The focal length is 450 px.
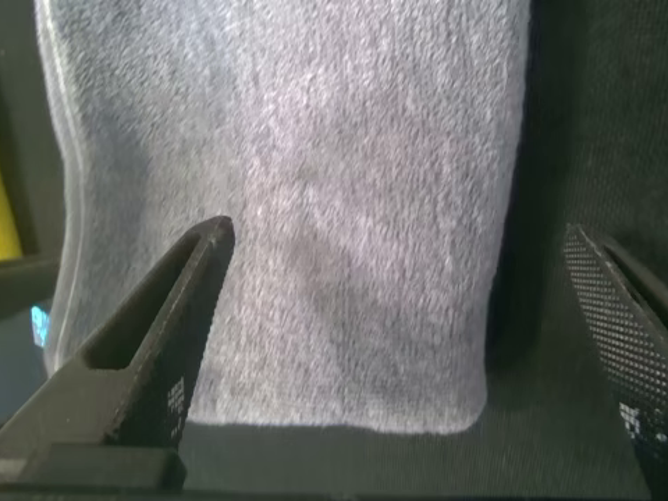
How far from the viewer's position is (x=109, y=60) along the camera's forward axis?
6.44 inches

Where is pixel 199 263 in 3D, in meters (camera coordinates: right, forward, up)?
(-0.031, 0.106, -0.003)

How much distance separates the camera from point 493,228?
12.9 cm

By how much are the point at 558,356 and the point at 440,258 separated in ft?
0.20

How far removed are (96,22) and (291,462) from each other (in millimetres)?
205

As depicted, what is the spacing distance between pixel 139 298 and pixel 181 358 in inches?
0.61

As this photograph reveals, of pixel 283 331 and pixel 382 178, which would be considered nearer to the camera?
pixel 382 178

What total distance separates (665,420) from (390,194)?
0.285 feet

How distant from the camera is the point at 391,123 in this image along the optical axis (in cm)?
13.1

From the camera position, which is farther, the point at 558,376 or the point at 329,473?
the point at 329,473

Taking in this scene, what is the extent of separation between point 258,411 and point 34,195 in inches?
7.98

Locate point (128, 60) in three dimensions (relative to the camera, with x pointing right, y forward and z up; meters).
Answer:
(-0.072, 0.164, 0.067)

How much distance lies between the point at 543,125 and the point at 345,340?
9.2 centimetres

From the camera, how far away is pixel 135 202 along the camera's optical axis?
0.577 ft

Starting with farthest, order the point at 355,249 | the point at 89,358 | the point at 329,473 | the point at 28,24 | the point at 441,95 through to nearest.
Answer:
the point at 28,24 > the point at 329,473 > the point at 355,249 > the point at 441,95 > the point at 89,358

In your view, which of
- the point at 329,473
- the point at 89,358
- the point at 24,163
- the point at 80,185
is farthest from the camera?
the point at 24,163

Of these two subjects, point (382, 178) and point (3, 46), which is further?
point (3, 46)

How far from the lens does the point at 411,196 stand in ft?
0.43

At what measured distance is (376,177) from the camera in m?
0.14

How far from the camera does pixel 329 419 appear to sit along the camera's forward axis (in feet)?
0.51

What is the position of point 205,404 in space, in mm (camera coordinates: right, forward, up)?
(-50, 179, -60)

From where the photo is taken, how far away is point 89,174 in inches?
6.68

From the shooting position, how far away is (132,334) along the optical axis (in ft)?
0.30
